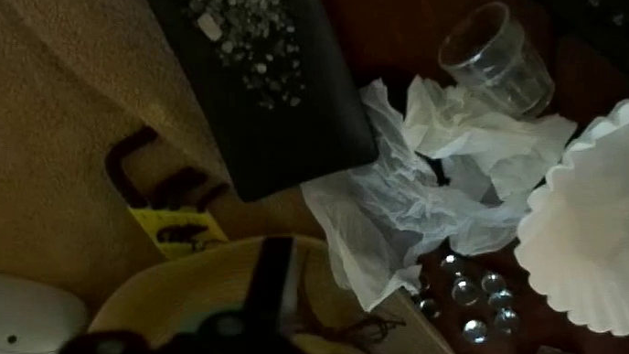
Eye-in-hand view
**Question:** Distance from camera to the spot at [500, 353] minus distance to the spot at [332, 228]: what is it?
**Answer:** 0.074 m.

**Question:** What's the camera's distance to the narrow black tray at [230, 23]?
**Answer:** 0.419 m.

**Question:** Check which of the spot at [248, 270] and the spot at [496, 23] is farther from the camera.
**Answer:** The spot at [248, 270].

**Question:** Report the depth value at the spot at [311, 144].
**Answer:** 0.438 m.

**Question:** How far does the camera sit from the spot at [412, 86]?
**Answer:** 0.410 m.

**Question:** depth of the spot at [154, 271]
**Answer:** 0.477 m.

